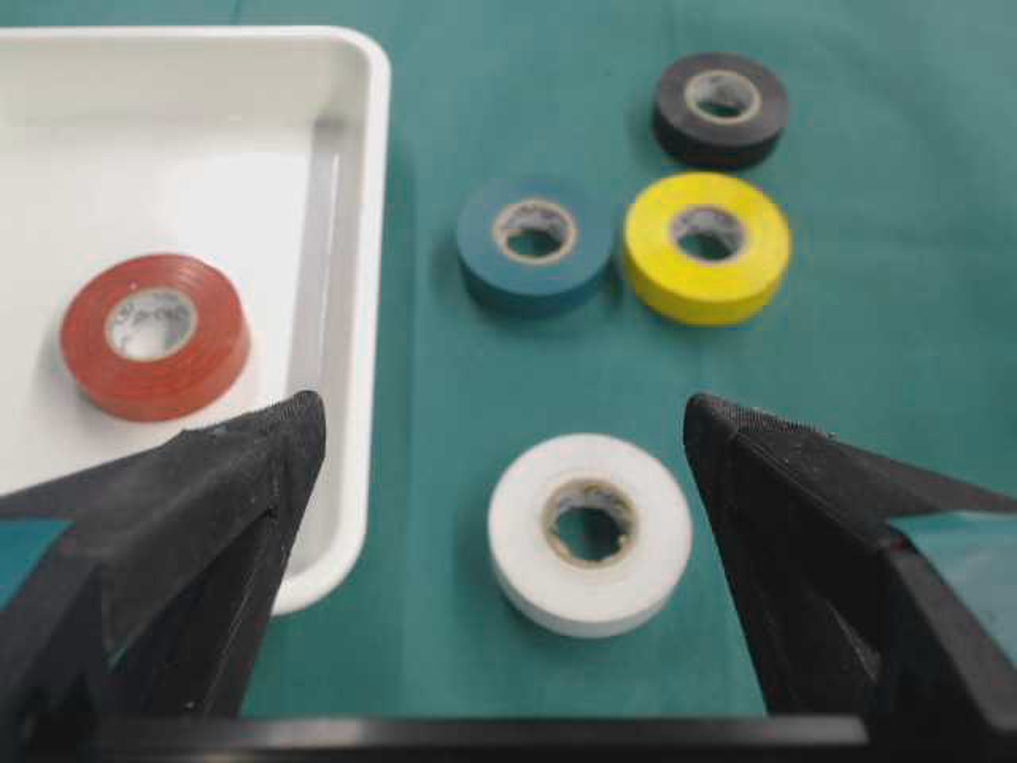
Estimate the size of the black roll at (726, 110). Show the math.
True span ≈ 6.6 cm
Edge pixels: (655, 110), (787, 110)
Span in pixels = 787 − 655 = 132 px
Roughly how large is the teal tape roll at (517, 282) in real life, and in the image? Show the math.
True span ≈ 7.0 cm
Edge pixels: (458, 246), (612, 246)
Span in pixels = 612 − 458 = 154 px
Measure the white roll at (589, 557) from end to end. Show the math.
True span ≈ 8.0 cm
Edge pixels: (589, 434), (589, 636)
Span in pixels = 636 − 434 = 202 px
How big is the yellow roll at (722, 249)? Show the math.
True span ≈ 7.4 cm
Edge pixels: (626, 249), (790, 249)
Span in pixels = 790 − 626 = 164 px
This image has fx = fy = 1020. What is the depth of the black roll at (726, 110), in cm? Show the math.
Distance from the camera = focal length × true span / span in pixels = 1020 × 6.6 / 132 = 51.0 cm
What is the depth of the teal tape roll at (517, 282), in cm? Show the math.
Distance from the camera = focal length × true span / span in pixels = 1020 × 7.0 / 154 = 46.4 cm
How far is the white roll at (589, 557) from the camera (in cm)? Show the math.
Distance from the camera = focal length × true span / span in pixels = 1020 × 8.0 / 202 = 40.4 cm
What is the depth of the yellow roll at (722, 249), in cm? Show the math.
Distance from the camera = focal length × true span / span in pixels = 1020 × 7.4 / 164 = 46.0 cm
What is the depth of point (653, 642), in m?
0.385
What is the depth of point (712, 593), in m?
0.396
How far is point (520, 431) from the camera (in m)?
0.433
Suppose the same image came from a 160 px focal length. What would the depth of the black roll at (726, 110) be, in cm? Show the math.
Distance from the camera = focal length × true span / span in pixels = 160 × 6.6 / 132 = 8.0 cm
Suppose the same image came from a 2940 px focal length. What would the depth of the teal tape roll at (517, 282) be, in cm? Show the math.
Distance from the camera = focal length × true span / span in pixels = 2940 × 7.0 / 154 = 133.6 cm
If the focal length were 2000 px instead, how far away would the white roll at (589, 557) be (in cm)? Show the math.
Distance from the camera = focal length × true span / span in pixels = 2000 × 8.0 / 202 = 79.2 cm
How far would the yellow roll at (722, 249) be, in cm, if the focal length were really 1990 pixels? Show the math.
Distance from the camera = focal length × true span / span in pixels = 1990 × 7.4 / 164 = 89.8 cm
